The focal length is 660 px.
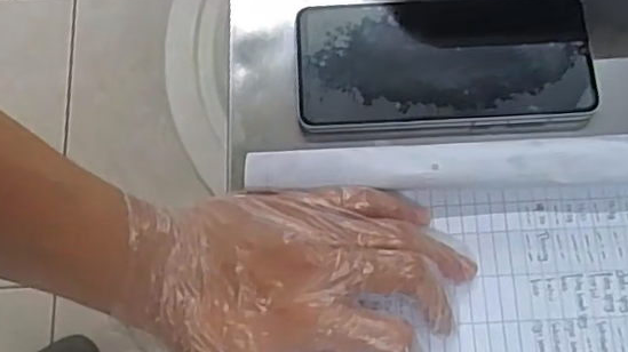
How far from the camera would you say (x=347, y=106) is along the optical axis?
1.199ft

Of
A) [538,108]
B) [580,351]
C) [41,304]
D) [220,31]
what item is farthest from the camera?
[41,304]

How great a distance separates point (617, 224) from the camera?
13.76 inches

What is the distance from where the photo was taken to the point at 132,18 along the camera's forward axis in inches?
55.64

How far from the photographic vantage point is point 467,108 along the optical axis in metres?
0.37

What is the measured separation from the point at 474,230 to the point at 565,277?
0.05 meters

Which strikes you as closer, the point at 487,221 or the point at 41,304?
the point at 487,221

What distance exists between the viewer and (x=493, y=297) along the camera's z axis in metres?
0.34

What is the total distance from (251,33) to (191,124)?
0.455ft

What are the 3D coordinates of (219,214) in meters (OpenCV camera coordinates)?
(-0.047, 0.019, 0.327)

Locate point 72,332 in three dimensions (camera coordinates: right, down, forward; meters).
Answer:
(-0.431, 0.279, 1.194)

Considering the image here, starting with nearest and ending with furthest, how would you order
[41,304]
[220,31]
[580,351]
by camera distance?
1. [580,351]
2. [220,31]
3. [41,304]

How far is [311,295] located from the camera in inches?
11.59

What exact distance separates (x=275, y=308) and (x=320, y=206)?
5.6cm

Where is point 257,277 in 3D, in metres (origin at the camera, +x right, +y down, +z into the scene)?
(-0.026, 0.047, 0.306)

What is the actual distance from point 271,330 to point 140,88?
126.0 centimetres

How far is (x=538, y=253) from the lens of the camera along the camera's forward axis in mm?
346

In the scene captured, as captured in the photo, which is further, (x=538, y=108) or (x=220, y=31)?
(x=220, y=31)

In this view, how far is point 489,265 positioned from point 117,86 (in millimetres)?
1269

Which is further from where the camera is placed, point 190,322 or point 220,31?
point 220,31

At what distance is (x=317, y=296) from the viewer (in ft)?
0.96

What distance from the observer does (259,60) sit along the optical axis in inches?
24.15

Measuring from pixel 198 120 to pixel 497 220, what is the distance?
41.1 cm
